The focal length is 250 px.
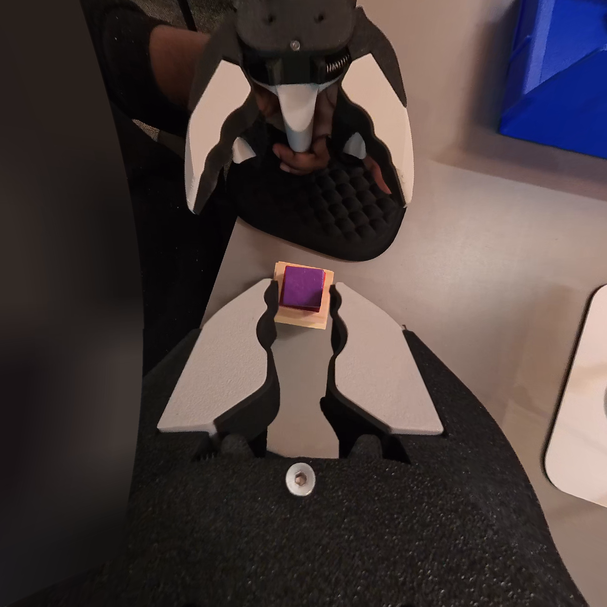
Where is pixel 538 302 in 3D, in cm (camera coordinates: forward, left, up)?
(27.3, -25.2, 0.1)

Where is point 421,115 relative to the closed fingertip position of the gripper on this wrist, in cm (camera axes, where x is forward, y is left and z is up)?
(13.7, -13.0, 19.7)

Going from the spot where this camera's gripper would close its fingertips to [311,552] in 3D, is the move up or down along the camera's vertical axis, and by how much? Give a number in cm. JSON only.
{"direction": "down", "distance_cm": 4.9}

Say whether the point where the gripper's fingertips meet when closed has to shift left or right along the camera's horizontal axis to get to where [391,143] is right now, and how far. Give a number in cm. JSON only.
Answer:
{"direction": "right", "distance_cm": 5.0}

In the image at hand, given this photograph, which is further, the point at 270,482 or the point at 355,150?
the point at 355,150

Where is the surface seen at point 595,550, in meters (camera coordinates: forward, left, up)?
(0.261, -0.299, -0.252)

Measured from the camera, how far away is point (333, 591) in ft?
0.12

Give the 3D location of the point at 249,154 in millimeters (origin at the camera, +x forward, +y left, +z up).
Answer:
(201, 42, 117)

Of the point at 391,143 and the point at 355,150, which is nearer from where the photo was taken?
the point at 391,143

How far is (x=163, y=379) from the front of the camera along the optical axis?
0.242 ft

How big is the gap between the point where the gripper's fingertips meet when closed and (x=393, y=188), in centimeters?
8.2

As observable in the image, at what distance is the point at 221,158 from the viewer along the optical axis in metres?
0.16

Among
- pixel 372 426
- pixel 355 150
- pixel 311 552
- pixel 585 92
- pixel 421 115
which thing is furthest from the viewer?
pixel 421 115

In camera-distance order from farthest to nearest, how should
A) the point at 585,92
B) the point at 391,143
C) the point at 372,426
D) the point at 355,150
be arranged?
the point at 585,92 > the point at 355,150 > the point at 391,143 > the point at 372,426

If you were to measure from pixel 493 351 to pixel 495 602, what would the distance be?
0.952 feet

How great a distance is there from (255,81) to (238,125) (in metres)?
0.04

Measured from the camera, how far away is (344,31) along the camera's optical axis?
0.15 meters

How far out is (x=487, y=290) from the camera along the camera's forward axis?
0.895 feet

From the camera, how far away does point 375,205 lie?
10.07 inches

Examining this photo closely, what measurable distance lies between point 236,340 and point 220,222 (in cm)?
22.7

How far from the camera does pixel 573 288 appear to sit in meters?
0.28

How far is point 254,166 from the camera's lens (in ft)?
0.83

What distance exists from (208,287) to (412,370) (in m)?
0.24

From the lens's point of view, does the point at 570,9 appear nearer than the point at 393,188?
No

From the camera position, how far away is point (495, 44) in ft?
0.94

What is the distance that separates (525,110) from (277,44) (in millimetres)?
249

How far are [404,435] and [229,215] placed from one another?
0.899 ft
